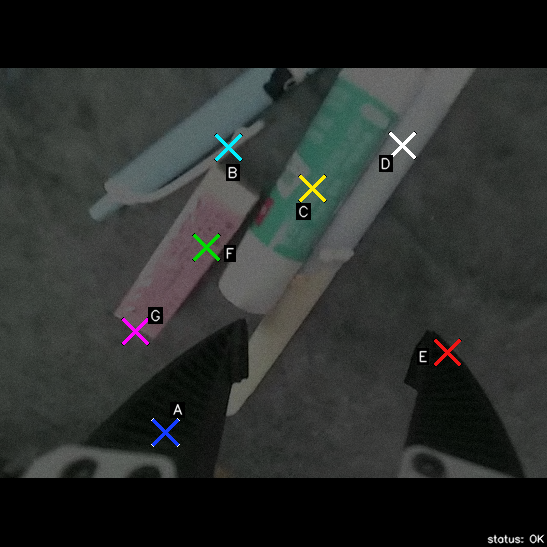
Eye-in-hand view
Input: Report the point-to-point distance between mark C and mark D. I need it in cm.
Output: about 2.9 centimeters
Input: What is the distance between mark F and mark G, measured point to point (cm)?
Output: about 5.2 centimeters
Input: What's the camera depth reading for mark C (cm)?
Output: about 11.0 centimeters
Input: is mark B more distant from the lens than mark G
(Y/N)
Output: N
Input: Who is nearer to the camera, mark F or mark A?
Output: mark A
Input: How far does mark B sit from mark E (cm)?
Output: about 9.1 centimeters
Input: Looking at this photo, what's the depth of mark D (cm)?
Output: about 11.1 centimeters
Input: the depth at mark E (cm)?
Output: about 11.7 centimeters
